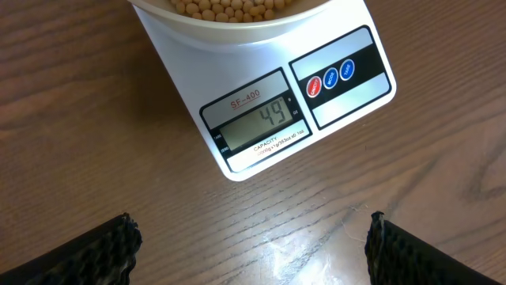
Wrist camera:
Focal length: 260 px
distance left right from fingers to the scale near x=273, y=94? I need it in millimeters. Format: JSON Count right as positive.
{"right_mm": 14}
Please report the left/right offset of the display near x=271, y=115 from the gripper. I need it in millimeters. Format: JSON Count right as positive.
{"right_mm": 13}
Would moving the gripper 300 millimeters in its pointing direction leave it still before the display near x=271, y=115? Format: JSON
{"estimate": false}
